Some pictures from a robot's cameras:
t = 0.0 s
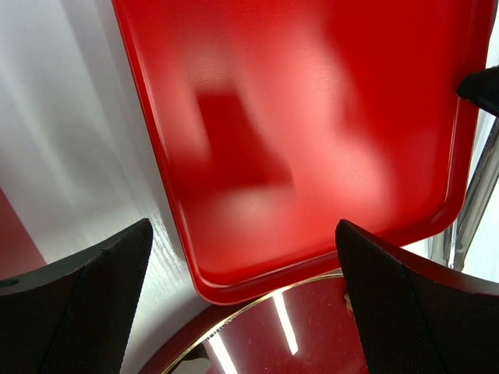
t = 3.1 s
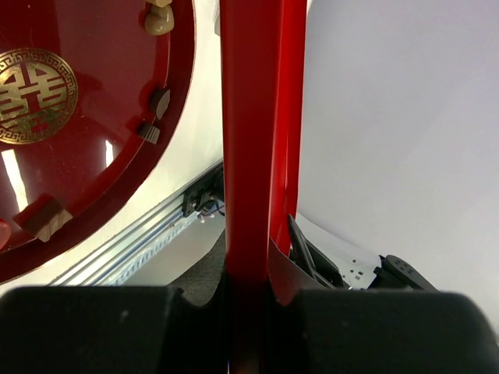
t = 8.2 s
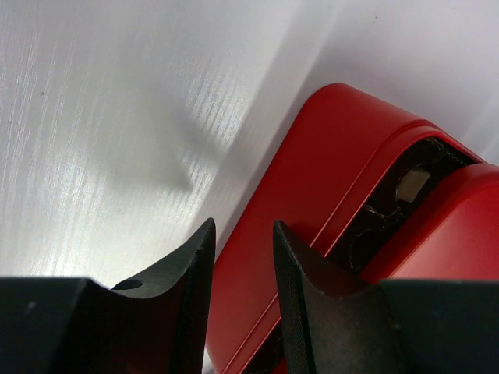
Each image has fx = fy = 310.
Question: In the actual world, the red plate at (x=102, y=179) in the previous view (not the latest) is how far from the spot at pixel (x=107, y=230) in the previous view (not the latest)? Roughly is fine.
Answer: 10 centimeters

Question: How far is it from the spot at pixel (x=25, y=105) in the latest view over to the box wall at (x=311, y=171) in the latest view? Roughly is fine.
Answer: 11 centimeters

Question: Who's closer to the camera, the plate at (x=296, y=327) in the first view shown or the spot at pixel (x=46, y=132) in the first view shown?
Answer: the spot at pixel (x=46, y=132) in the first view shown

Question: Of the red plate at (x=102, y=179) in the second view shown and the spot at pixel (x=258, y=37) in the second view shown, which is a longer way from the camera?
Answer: the red plate at (x=102, y=179) in the second view shown

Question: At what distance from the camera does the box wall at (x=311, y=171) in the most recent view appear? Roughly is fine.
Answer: 14 centimeters

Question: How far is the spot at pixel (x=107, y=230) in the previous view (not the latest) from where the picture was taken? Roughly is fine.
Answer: 39 centimeters

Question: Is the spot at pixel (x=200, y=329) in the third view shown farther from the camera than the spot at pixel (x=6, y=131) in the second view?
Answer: no

